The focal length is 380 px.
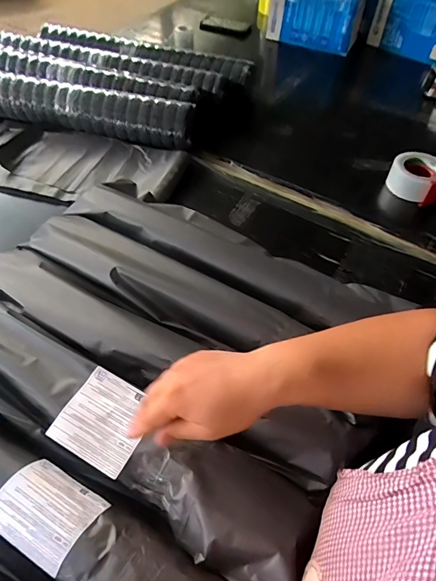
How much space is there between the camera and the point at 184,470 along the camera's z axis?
0.39 meters

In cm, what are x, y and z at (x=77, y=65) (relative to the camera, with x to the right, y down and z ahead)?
(-34.2, -53.5, 102.6)

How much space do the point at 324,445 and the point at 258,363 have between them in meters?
0.17

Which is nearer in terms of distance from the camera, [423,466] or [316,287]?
[423,466]

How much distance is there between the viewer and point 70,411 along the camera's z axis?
0.43 m

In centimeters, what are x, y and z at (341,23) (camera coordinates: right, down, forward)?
(39.6, -83.4, 134.5)

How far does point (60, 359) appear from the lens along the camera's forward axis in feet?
1.57

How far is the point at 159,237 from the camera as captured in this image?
638 millimetres

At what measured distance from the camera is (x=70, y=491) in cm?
38.8

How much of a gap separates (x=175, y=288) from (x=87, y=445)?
0.782 feet

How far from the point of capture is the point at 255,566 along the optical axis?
348 millimetres

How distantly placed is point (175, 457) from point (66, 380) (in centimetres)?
17.0

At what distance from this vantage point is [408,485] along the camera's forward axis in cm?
24.2

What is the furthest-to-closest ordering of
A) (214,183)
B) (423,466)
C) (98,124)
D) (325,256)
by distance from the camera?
(98,124), (214,183), (325,256), (423,466)

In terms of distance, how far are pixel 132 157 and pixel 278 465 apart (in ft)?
2.41

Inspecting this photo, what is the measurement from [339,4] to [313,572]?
1564 millimetres

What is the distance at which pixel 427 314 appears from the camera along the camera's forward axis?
0.38 m

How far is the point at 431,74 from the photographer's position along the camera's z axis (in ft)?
3.75

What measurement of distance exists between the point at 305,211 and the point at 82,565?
702 millimetres

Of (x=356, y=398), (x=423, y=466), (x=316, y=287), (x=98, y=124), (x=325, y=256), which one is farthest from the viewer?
(x=98, y=124)

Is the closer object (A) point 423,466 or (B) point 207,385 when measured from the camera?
(A) point 423,466

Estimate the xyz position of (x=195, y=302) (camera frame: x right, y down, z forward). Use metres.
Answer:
(-0.031, 0.021, 0.537)
